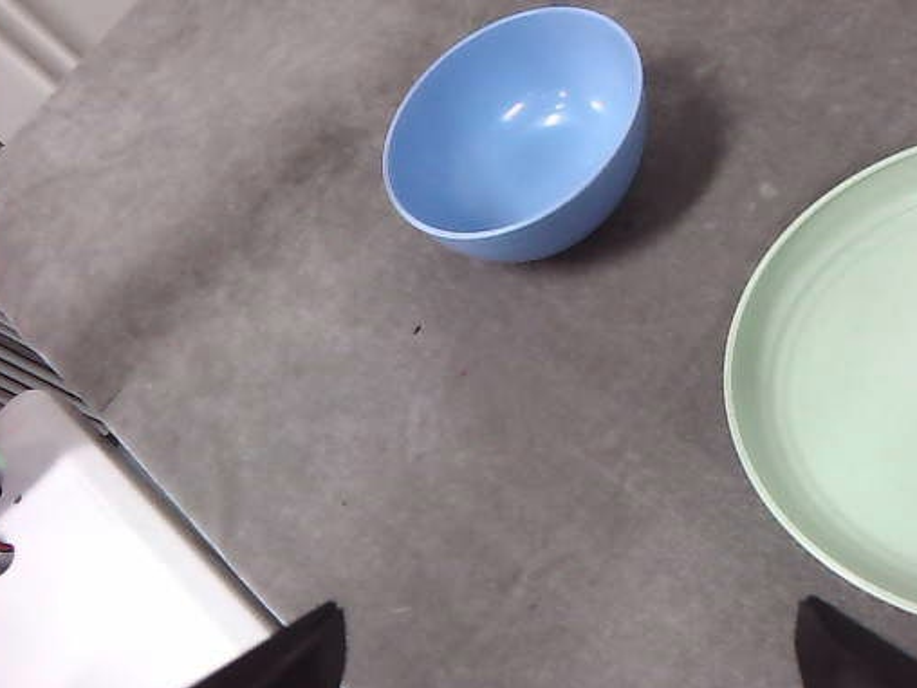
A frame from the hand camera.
Q1. gripper close to the blue bowl @ (517,130): should it move right or left to line up?
A1. left

Q2. Would the fingertips end up short of the blue bowl @ (517,130) if the gripper moved forward exactly 80 centimetres? True or false?
A2. false

